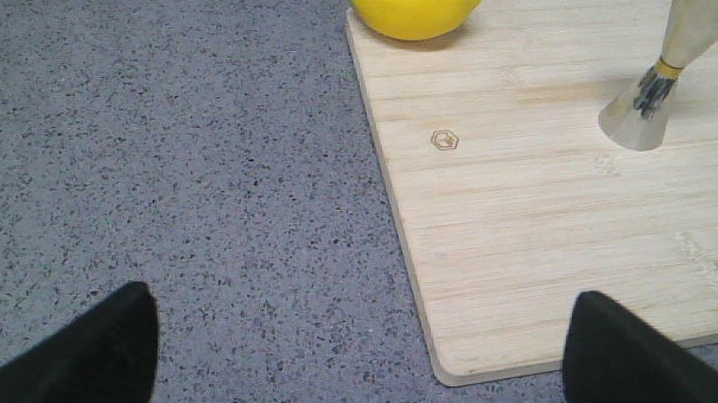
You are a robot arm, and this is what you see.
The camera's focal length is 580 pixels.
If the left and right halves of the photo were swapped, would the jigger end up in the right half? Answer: no
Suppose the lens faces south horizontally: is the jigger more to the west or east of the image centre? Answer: west
